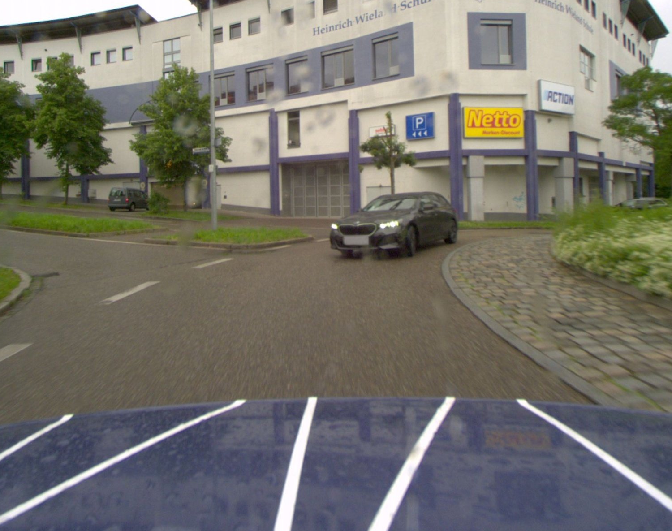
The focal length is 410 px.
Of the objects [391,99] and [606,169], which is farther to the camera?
[606,169]

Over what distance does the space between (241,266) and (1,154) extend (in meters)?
35.2

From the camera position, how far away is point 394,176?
2273 cm

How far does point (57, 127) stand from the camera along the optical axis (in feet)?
91.2

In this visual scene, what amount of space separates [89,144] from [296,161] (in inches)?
695

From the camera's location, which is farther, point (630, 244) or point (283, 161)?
point (283, 161)

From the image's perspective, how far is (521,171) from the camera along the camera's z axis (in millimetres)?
28057

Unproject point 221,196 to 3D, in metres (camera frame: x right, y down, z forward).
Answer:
(-10.03, -6.00, 34.59)

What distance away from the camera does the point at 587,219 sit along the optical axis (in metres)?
7.08

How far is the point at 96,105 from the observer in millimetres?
30350

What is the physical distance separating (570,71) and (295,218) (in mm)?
20929

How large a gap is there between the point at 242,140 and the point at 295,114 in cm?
511

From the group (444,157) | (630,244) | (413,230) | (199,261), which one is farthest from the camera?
(444,157)

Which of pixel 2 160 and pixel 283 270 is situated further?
pixel 2 160

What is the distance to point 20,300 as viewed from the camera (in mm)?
6708

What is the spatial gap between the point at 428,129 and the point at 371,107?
4.64m

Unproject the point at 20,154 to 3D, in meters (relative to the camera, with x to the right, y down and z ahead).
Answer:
(-27.40, -9.48, 32.86)

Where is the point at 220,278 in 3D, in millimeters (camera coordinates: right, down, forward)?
(-2297, 243, 8112)

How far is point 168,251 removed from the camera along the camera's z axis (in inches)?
490

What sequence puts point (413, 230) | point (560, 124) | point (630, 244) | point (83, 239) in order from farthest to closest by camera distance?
point (560, 124)
point (83, 239)
point (413, 230)
point (630, 244)

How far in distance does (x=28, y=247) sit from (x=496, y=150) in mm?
24358

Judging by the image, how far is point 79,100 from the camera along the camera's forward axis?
30.5 m

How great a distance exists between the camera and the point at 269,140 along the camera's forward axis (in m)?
31.8
